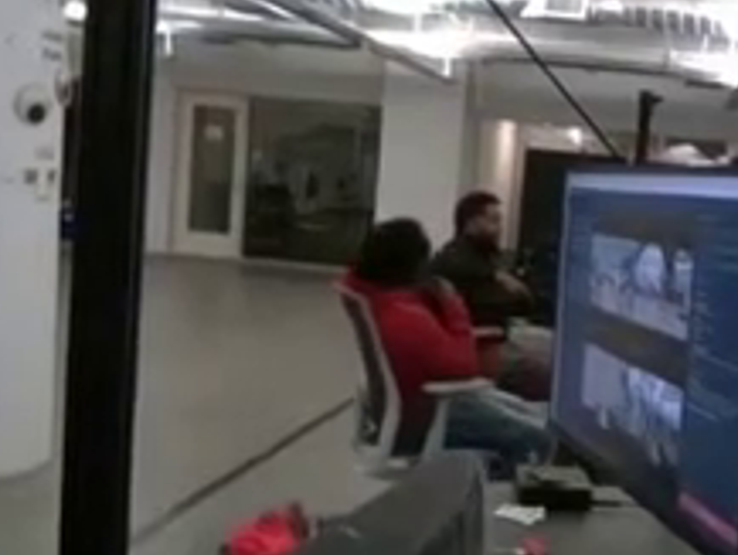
**Looking at this photo, what's the depth of the spot at 641,321?**
1.36m

**Which is farther away in this picture, the spot at 542,73 or the spot at 76,512?**
the spot at 542,73

**Given 2m, is the spot at 110,495 nearer the camera than that? Write 1 for yes and 0 for no.**
1

**The spot at 484,141 is how far from the camera?**
5.47m

**What's the z-distance of the spot at 372,8 from the camera?**
5.40m

**what is distance of the spot at 297,137 to the camera**
5.63m

